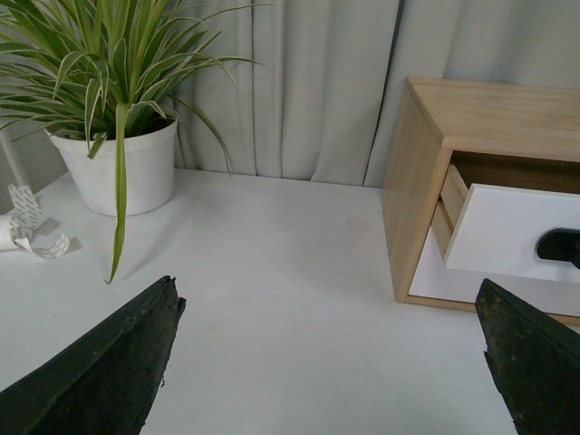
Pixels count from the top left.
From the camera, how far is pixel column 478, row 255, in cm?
29.6 centimeters

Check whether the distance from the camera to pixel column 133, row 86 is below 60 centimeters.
yes

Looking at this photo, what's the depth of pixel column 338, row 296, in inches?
17.5 inches

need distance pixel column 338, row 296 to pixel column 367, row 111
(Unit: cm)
31.1 centimeters

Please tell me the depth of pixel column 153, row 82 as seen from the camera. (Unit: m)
0.480 meters

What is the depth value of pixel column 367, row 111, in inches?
23.0 inches

